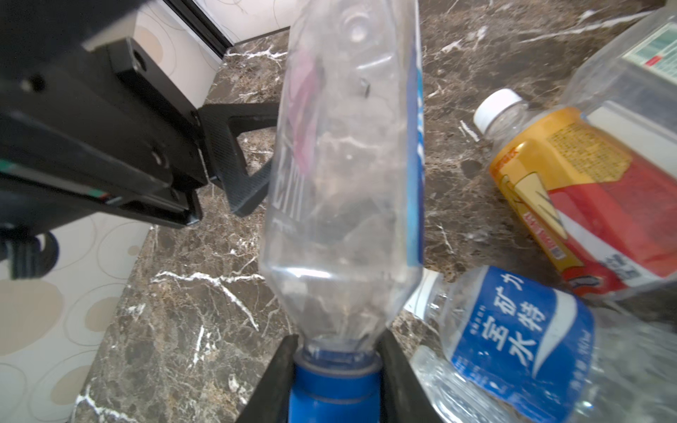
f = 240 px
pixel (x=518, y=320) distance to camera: 0.114 metres
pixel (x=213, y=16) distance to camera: 0.477 metres
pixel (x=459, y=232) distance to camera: 0.193 metres
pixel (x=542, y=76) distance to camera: 0.201 metres
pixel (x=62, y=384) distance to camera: 0.392 metres
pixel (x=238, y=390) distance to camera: 0.242 metres
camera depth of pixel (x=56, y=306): 0.376 metres
